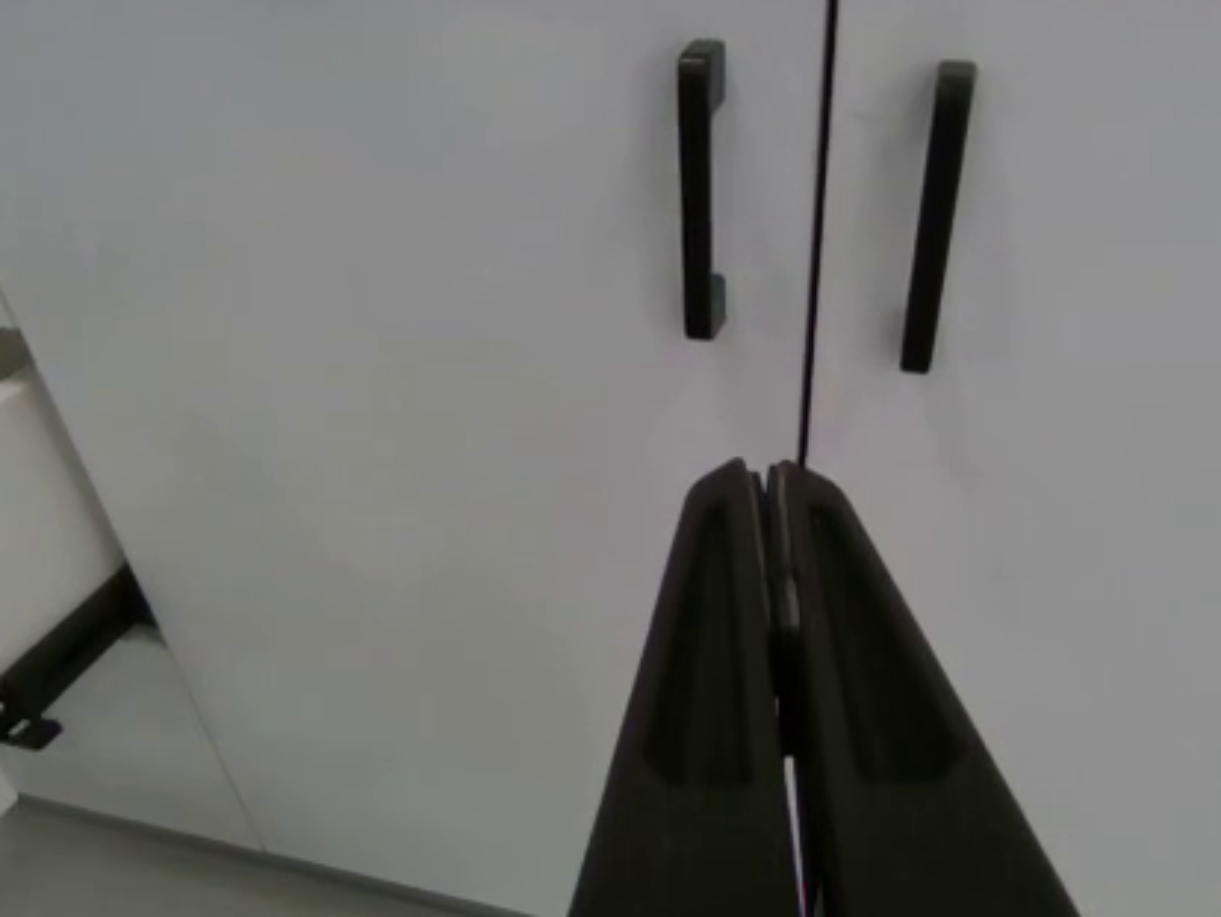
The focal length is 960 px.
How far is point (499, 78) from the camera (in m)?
0.336
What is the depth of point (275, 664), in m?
0.584
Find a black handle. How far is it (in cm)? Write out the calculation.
Pixel: (954, 72)
Opposite edges: (915, 373), (957, 64)
Apparent size = √((957 - 915)² + (373 - 64)²) = 312 px
Physical size ≈ 10.1 cm
Distance from the camera = focal length · physical size / apparent size = 960 · 10.1 / 312 = 31.1 cm
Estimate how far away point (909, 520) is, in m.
0.404
